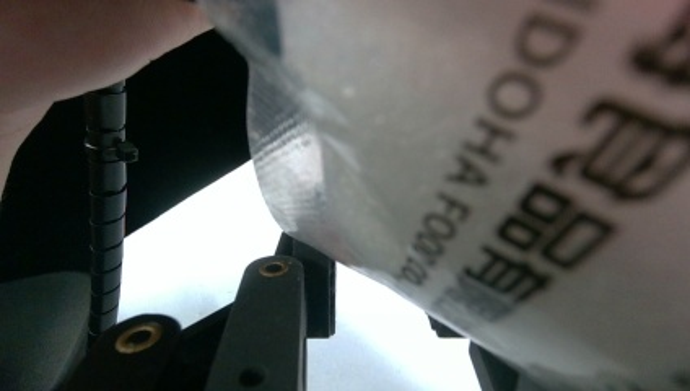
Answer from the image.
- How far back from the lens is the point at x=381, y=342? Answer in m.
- 0.214 m.
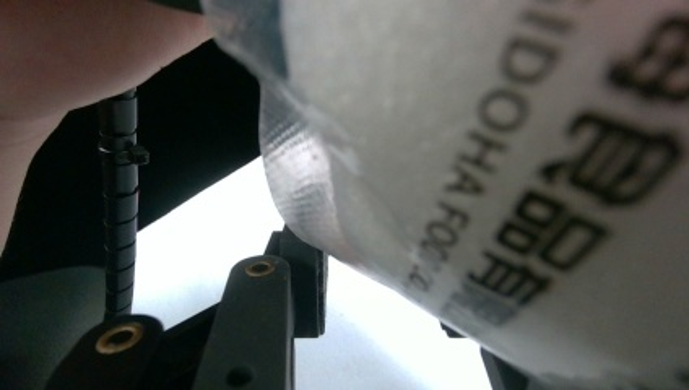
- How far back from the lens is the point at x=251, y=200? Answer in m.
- 0.343 m.
